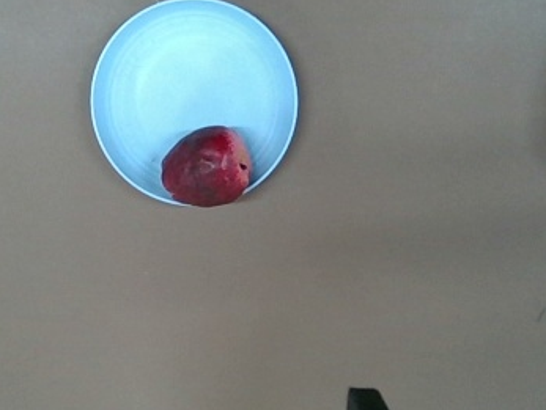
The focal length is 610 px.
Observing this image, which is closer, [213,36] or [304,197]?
[213,36]

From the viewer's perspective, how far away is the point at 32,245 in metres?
0.620

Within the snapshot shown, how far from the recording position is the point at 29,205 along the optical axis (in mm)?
611

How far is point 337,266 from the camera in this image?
64.3cm

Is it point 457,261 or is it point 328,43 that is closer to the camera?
point 328,43

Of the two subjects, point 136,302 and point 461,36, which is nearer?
point 461,36

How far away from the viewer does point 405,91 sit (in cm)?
60.8

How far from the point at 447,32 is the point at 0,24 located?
1.422 ft

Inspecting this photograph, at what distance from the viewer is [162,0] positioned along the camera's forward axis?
577mm

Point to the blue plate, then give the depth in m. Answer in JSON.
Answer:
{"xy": [183, 69], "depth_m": 0.586}

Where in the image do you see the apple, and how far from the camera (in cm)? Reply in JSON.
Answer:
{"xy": [206, 167], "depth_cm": 55.1}

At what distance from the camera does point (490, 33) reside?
0.600m

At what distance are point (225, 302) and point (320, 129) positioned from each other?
205 millimetres

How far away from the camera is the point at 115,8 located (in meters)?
0.574

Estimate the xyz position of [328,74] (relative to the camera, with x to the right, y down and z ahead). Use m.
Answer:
(0.052, -0.127, 0.600)

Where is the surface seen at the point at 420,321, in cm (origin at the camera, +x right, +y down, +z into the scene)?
(15.3, 12.2, 66.1)

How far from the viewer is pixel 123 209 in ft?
2.026

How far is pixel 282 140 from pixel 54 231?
25.5 centimetres

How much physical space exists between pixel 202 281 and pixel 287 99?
208mm
